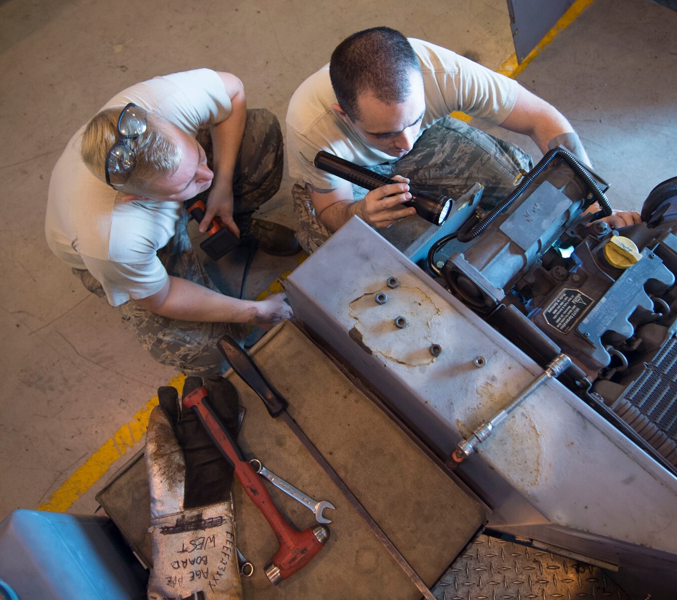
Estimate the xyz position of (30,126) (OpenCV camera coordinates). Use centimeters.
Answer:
(-155, -88, 305)

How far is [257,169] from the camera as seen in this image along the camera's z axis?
2.27 metres

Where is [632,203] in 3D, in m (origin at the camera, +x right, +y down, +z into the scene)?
(1.23, -0.40, 2.33)

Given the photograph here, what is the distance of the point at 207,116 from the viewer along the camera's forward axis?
6.70 ft

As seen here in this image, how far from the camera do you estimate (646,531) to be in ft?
2.90

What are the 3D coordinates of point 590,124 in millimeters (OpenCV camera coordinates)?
(1133, -787, 2503)

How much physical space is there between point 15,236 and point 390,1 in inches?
85.1

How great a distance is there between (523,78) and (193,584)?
97.6 inches

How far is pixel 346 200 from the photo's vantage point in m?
1.86

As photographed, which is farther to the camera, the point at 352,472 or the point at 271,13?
the point at 271,13

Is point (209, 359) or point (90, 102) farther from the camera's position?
point (90, 102)

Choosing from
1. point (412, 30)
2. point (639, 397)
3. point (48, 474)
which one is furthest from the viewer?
point (412, 30)

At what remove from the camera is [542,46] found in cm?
272

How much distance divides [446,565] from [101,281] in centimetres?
131

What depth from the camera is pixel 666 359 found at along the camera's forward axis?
1.11 m

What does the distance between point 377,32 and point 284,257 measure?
1.21m

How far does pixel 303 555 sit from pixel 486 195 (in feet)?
4.10

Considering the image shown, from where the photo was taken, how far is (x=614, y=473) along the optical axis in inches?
36.5

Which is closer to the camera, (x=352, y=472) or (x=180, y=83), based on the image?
(x=352, y=472)

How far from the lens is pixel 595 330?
44.5 inches

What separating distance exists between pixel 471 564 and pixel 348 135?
50.4 inches

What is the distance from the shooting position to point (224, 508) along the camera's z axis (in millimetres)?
1194

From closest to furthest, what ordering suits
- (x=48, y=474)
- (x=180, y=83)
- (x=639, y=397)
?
(x=639, y=397) < (x=180, y=83) < (x=48, y=474)
